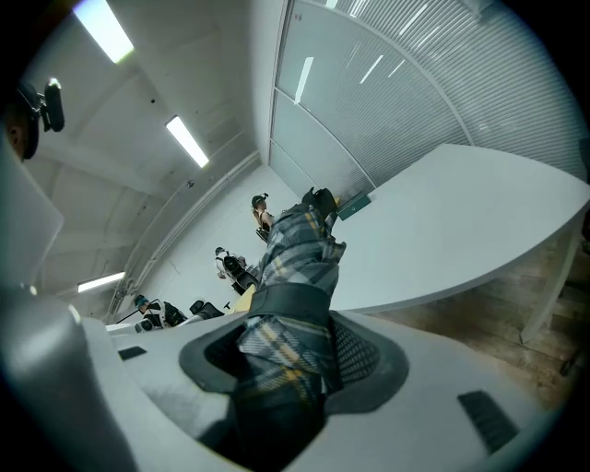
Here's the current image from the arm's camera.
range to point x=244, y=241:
10.8 ft
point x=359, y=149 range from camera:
4.0 ft
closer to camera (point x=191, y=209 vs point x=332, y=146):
point x=332, y=146
